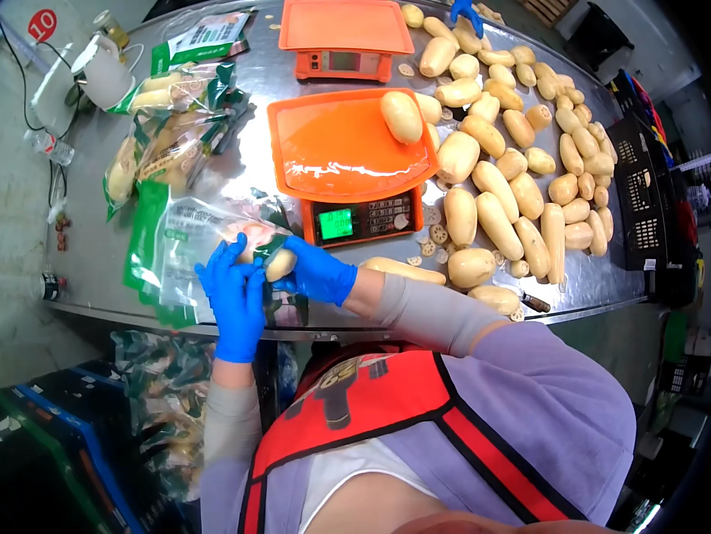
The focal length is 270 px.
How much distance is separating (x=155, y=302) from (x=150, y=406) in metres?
0.284

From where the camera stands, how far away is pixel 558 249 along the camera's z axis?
0.539 meters

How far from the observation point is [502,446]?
151 millimetres

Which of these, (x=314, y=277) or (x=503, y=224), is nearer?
(x=314, y=277)

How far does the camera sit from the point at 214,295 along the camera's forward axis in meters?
0.323

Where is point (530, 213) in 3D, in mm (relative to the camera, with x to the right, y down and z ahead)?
(422, -124, 551)

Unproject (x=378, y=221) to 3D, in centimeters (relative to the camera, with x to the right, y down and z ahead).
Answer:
(4.4, -8.5, 51.0)

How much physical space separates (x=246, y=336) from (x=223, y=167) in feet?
1.309

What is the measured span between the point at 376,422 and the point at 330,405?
0.059 m

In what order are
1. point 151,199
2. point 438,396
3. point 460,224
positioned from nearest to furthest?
point 438,396 < point 151,199 < point 460,224

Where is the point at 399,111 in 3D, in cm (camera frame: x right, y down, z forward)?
(7.9, -25.3, 39.5)

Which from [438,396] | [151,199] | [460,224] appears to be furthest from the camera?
[460,224]

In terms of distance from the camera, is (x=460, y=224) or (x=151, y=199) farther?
(x=460, y=224)

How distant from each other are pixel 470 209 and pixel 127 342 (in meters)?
0.805

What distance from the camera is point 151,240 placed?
36.7 centimetres

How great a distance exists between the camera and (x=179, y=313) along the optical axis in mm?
452

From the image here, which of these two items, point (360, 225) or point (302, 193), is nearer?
point (302, 193)

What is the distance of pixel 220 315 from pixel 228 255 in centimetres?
7.9

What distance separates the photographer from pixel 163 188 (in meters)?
0.365

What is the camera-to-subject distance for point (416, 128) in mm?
407

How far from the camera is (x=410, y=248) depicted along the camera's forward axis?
0.562 metres

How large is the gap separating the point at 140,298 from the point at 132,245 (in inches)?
5.93

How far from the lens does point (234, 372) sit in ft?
1.044
